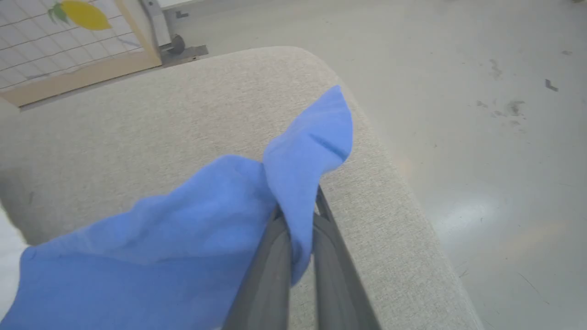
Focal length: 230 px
Give me the depth of the point at (98, 155). Answer in cm. Say it as you would aloud.
Twenty-three centimetres

Could you check if the point at (441, 266) is closer to the camera than 50 centimetres? Return a boolean.
True

Is it the case that the point at (280, 55) is closer to the camera than the point at (200, 12)? Return a boolean.
True

From where this photo was taken, how far away is the point at (285, 90)? Answer in cm. Say it as you would aloud.
Thirty centimetres

how far between the point at (441, 266) and the point at (89, 297)
Answer in cm. Say it as you would aloud.
Thirty-one centimetres

